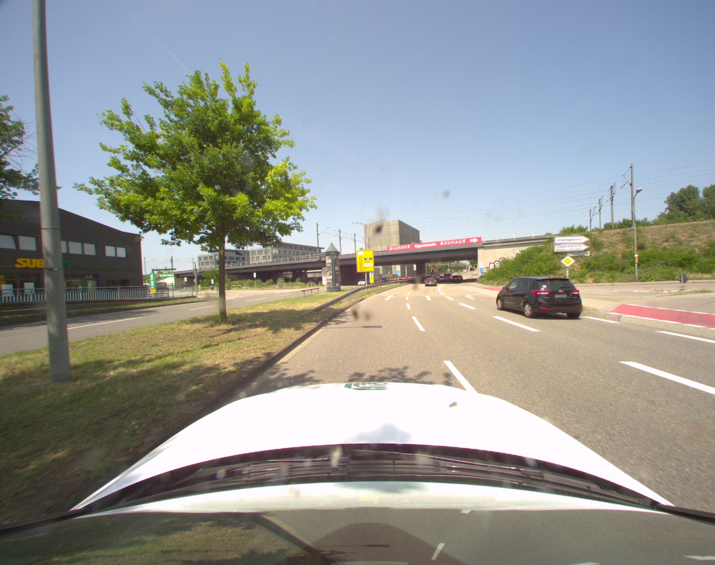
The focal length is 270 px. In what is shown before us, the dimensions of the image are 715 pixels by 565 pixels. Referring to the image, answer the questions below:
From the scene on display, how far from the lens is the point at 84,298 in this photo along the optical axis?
16206 millimetres

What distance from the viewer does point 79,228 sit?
78.4ft

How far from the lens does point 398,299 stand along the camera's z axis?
19826 mm

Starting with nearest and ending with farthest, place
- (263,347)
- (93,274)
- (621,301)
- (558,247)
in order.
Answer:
(263,347)
(558,247)
(621,301)
(93,274)

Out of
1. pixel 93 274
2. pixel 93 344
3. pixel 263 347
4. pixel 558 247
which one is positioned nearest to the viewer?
pixel 263 347

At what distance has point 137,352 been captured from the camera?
5497 millimetres

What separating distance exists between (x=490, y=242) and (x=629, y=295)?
28724mm

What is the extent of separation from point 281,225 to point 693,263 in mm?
39856

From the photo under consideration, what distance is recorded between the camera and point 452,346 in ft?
19.8

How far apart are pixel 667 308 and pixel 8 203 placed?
94.1 feet

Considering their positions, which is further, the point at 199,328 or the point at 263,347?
the point at 199,328

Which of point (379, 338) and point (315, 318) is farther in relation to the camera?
point (315, 318)

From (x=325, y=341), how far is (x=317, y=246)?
59057mm

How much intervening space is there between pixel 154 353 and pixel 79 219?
2879 cm

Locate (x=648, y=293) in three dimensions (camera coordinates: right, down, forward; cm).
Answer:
(1885, 85, 1765)

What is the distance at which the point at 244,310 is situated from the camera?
12.8 metres

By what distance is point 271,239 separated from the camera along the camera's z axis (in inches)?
421

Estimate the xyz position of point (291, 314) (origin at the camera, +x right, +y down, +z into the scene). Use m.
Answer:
(-2.88, 1.37, 10.89)

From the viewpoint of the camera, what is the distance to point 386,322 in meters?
9.49

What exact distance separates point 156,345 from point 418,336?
634 centimetres

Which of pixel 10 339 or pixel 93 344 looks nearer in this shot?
pixel 93 344

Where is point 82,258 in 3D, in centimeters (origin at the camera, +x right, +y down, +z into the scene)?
(-2527, -197, 2417)

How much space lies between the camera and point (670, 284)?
22.9 m
